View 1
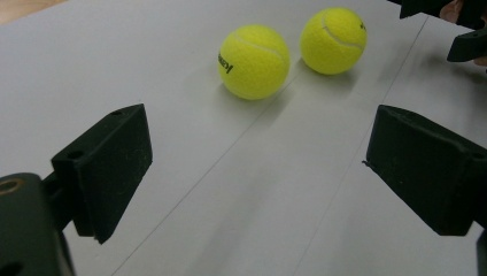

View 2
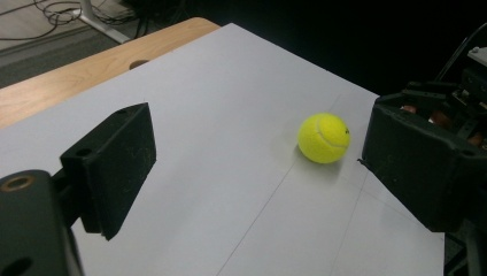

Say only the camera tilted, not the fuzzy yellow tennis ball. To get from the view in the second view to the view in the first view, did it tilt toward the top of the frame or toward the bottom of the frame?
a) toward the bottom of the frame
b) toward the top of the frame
a) toward the bottom of the frame
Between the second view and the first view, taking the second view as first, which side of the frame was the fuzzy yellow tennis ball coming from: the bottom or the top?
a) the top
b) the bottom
b) the bottom
